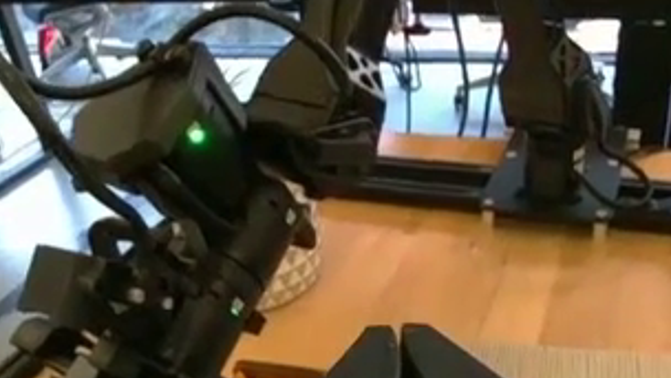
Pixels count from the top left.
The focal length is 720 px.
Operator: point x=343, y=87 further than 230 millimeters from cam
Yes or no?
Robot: yes
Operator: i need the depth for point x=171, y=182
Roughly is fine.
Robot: 33 centimeters
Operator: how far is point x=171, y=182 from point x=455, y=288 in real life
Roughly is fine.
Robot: 36 centimeters
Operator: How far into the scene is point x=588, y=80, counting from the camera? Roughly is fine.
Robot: 64 centimeters
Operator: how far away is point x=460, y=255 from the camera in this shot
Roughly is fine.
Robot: 68 centimeters
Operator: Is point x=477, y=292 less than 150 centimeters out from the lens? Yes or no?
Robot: yes
